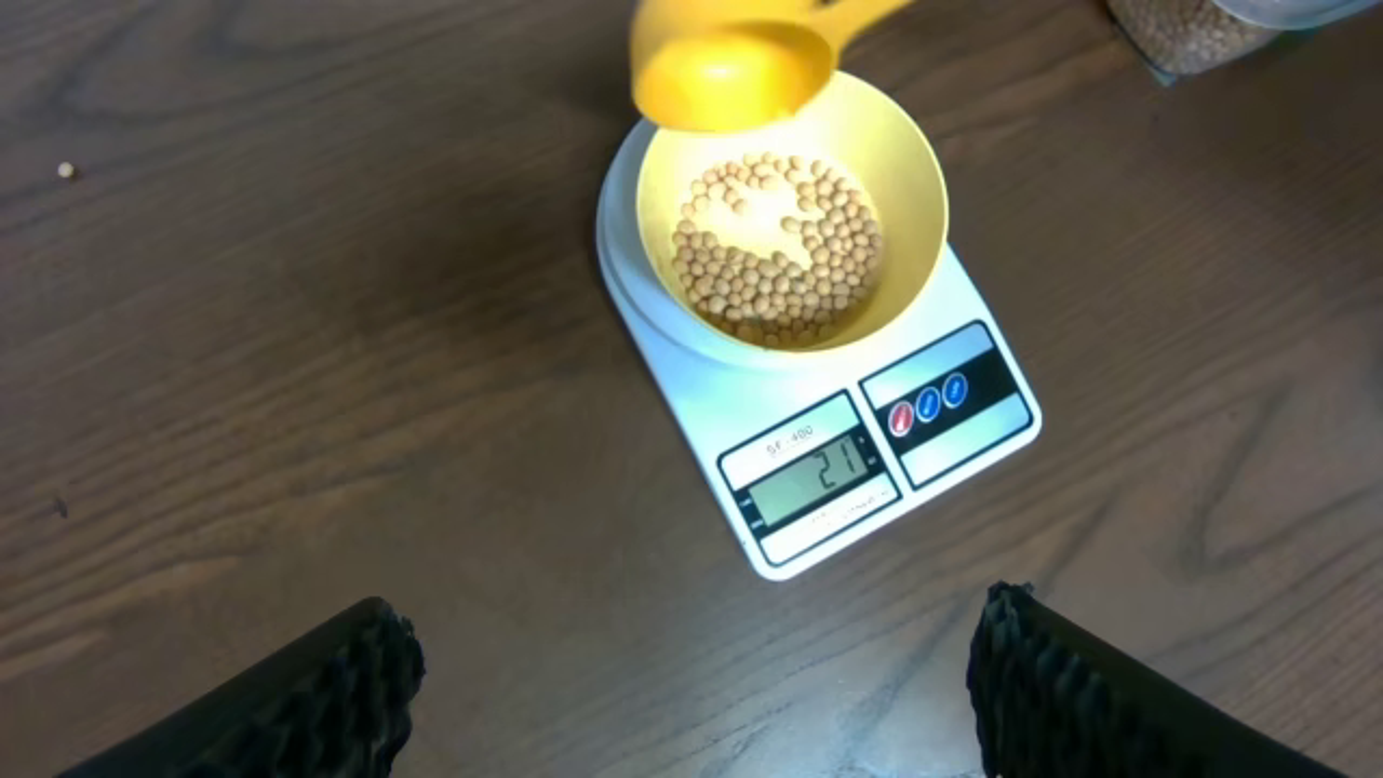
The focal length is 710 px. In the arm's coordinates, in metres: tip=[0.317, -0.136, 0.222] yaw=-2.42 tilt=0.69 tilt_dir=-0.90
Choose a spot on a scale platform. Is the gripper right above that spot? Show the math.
Scale platform: pixel (833, 441)
Spot straight below the gripper: (673, 579)
Gap right in the image ≈ 0.071 m
Gap up in the image ≈ 0.060 m
Image right, in the arm's axes = (cos(yaw), sin(yaw)) = (cos(-2.42), sin(-2.42)) = (-0.751, -0.661)
Image up, in the arm's axes = (-sin(yaw), cos(yaw)) = (0.661, -0.751)
Move = gap right · image right + gap up · image up = 0.071 · (-0.751, -0.661) + 0.060 · (0.661, -0.751) = (-0.014, -0.092) m
New position = tip + move = (0.317, -0.136) + (-0.014, -0.092) = (0.303, -0.228) m
Length of the move = √((-0.014)² + (-0.092)²) = 0.093 m
Lined up (within 0.02 m)? 0.093 ≥ 0.02, so no
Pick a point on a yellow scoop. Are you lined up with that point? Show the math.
Yellow scoop: pixel (737, 57)
Spot straight below the gripper: (673, 579)
Gap right in the image ≈ 0.016 m
Gap up in the image ≈ 0.155 m
Image right, in the arm's axes = (cos(yaw), sin(yaw)) = (cos(-2.42), sin(-2.42)) = (-0.751, -0.661)
Image up, in the arm's axes = (-sin(yaw), cos(yaw)) = (0.661, -0.751)
Move = gap right · image right + gap up · image up = 0.016 · (-0.751, -0.661) + 0.155 · (0.661, -0.751) = (0.090, -0.127) m
New position = tip + move = (0.317, -0.136) + (0.090, -0.127) = (0.407, -0.263) m
Length of the move = √(0.090² + (-0.127)²) = 0.156 m
Lined up (within 0.02 m)? 0.156 ≥ 0.02, so no
